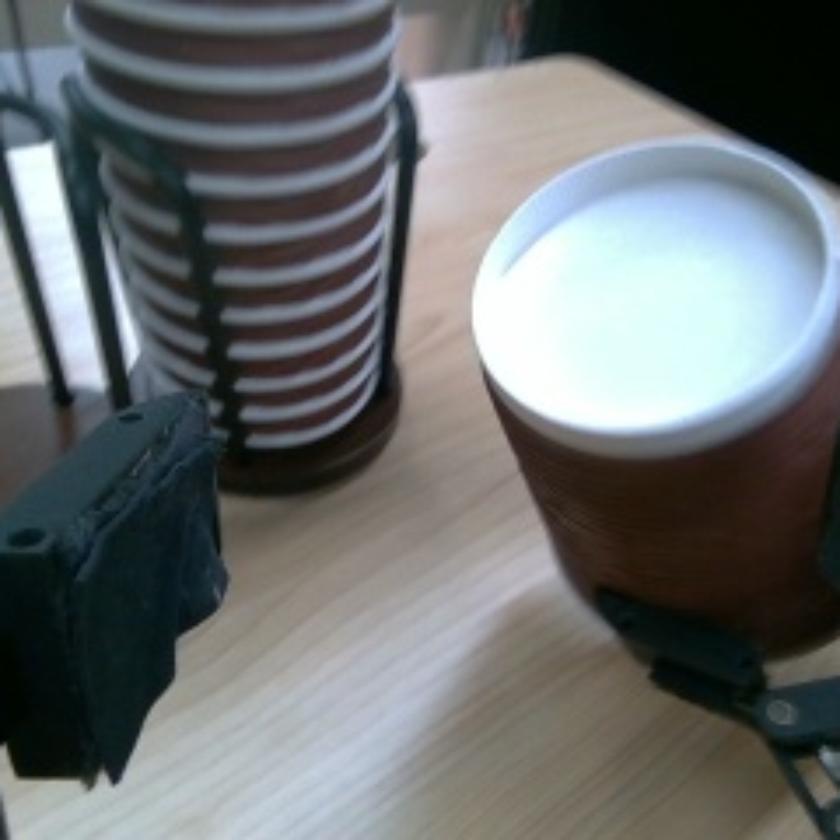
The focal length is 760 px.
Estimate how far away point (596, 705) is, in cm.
23.3
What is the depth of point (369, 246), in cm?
23.8
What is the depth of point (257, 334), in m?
0.232
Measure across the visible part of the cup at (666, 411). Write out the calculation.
Real span ≈ 9.5 cm
Opposite edges: (666, 141), (666, 607)
Span in pixels = 607 − 141 = 466 px
